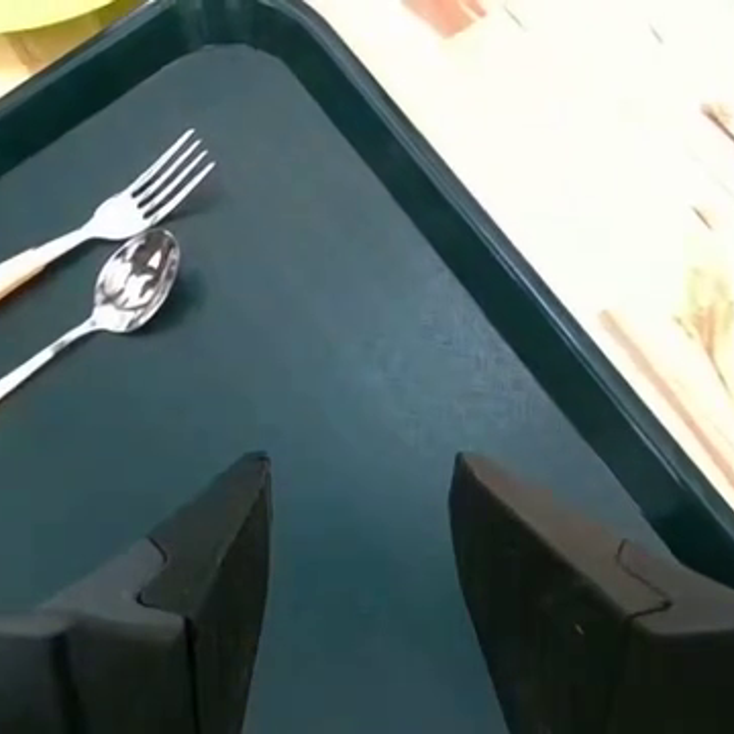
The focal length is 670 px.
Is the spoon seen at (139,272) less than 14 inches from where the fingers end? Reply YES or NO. YES
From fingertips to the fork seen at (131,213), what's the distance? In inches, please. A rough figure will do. 10 inches
